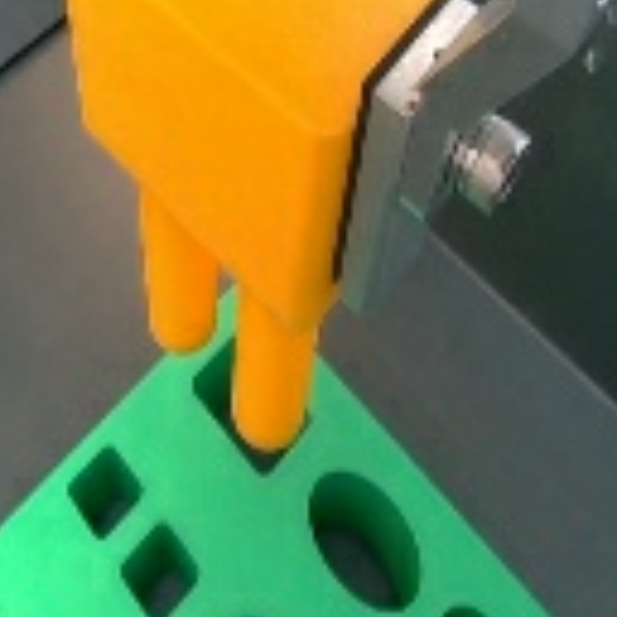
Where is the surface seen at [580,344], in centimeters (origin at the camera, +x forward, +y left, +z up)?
(44.3, -14.9, -1.5)

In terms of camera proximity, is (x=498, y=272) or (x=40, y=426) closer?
(x=40, y=426)

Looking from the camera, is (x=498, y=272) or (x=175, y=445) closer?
(x=175, y=445)

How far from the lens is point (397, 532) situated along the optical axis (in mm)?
360

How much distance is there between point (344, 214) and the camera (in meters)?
0.124

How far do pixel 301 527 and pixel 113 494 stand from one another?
4.03 inches

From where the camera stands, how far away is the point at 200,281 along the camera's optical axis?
0.186 meters

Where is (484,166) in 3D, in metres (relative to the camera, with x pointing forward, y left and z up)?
(0.113, -0.025, 0.016)

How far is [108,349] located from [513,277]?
0.236m

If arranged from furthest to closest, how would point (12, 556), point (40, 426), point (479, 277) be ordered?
point (479, 277), point (40, 426), point (12, 556)

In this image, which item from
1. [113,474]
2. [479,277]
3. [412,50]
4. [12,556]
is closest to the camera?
[412,50]

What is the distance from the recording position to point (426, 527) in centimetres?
34.8

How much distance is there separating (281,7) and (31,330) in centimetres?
35.1

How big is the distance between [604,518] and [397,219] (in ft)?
1.102

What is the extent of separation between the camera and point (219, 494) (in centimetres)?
34.5

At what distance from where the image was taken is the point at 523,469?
1.382 feet

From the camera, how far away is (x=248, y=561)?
33.3cm

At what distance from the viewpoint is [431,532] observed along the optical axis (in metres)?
0.347

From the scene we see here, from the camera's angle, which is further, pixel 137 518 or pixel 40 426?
pixel 40 426

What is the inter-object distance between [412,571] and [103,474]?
150mm

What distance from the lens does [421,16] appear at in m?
0.117

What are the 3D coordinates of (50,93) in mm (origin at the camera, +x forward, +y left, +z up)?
(507, 181, 114)

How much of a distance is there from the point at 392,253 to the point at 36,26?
479 mm
